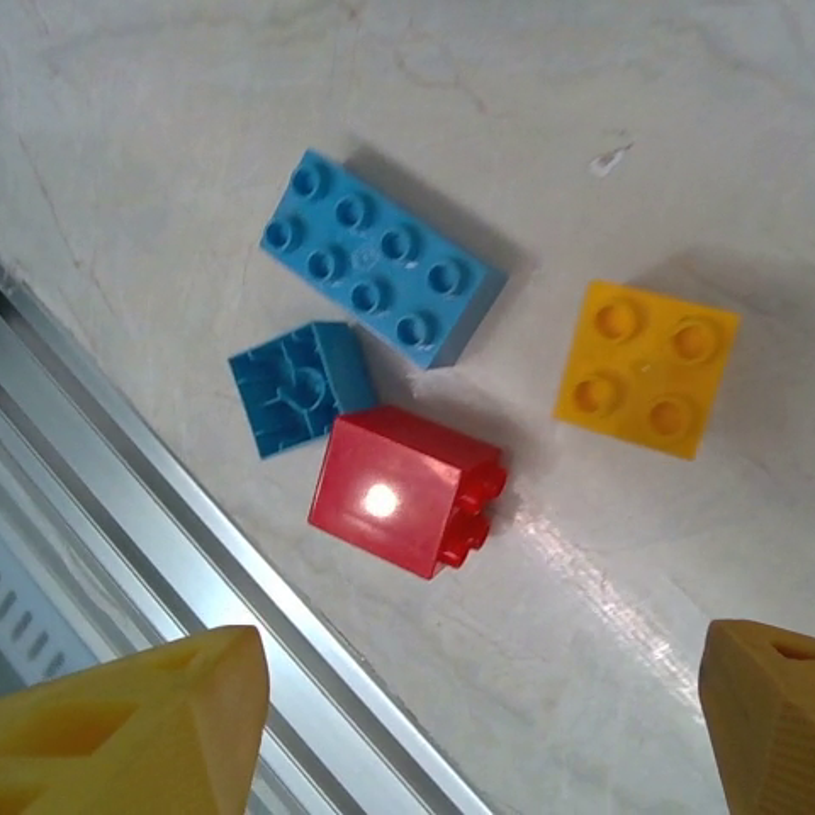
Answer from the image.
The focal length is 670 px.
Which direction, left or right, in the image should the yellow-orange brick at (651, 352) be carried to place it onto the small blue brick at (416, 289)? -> Left.
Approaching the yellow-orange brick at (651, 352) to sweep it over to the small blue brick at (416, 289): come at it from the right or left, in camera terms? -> Right.
